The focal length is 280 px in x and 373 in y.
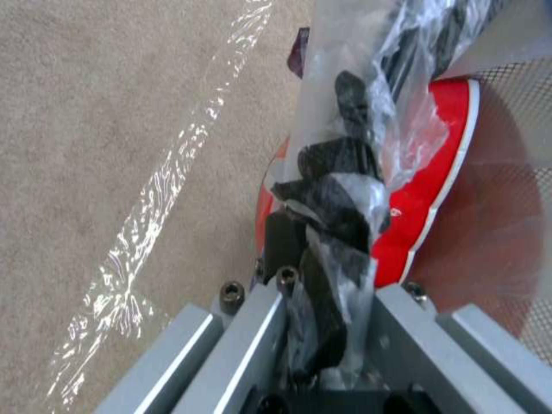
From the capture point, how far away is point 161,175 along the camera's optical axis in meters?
0.375

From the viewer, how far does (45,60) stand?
13.89 inches

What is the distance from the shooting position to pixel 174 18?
0.406 metres

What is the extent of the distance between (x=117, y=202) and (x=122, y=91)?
11.2 cm

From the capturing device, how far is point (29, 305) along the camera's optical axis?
1.072ft

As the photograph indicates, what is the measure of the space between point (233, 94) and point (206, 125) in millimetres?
55

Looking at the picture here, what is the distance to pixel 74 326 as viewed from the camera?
1.095 feet

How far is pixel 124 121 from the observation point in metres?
0.369

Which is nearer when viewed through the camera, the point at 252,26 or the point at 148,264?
the point at 148,264

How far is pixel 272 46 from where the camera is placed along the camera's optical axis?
450 mm

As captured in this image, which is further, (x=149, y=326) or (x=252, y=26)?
(x=252, y=26)

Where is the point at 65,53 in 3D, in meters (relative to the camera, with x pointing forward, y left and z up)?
(0.359, 0.271, 0.147)

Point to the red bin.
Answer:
[425, 190]

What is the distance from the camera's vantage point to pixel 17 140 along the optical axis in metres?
0.338

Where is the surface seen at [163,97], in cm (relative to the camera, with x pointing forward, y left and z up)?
(38.7, 15.5, 11.2)

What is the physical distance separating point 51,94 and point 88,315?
21.3cm

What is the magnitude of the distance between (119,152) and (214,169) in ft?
0.402
